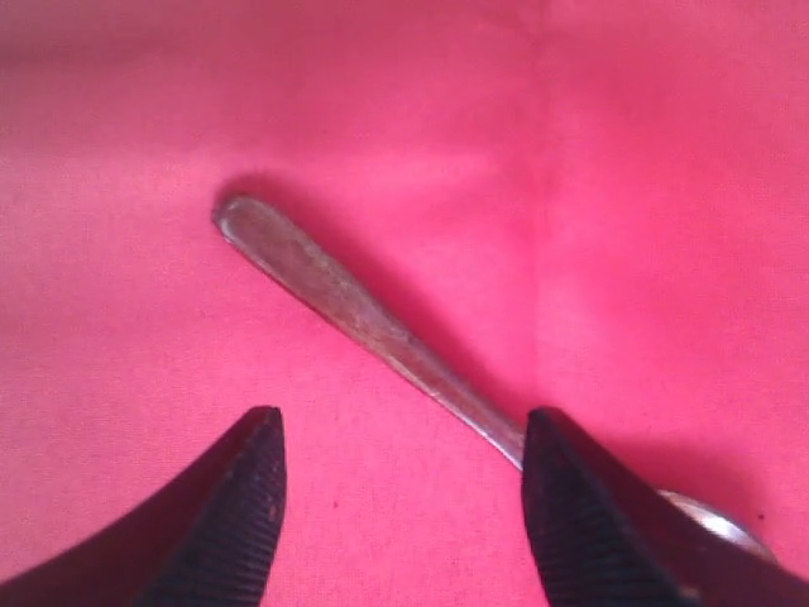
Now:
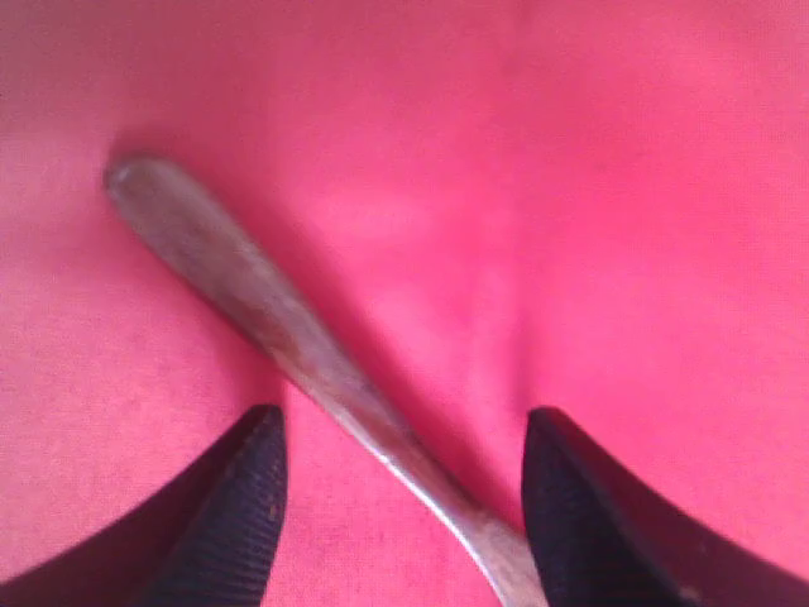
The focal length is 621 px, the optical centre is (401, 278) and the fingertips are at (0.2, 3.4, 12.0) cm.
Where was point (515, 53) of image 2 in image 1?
[540, 35]
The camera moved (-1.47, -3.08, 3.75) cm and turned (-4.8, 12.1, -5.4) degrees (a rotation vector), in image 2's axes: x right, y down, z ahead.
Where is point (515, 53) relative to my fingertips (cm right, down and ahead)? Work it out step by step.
Match in image 1: (540, 35)
Lens distortion: small
Corrected for the turn = (540, 35) rotated by (4.8, -12.1, 5.4) degrees = (434, -11)
Disparity in x = 434 − 515 = -81 px
Pixels from centre = 434 − 401 = 33 px
Depth = (focal length × move right − pixels from centre × move ahead) / disparity = (621 × (-1.47) − 33 × 3.75) / (-81) = (-912.87 − 123.75) / (-81) = -1036.62 / (-81) = 12.8 cm
Right of the camera = (x − centre x) × depth / focal length = (515 − 401) × 12.8 / 621 = 2.3 cm
Down from the camera = (y − centre y) × depth / focal length = (53 − 278) × 12.8 / 621 = -4.6 cm
From the fingertips = (right, down, depth) − fingertips = (2.3, -4.6, 12.8) − (0.2, 3.4, 12.0) = (2.1, -8.0, 0.8) cm
Would the fingertips close on that exact spot? no
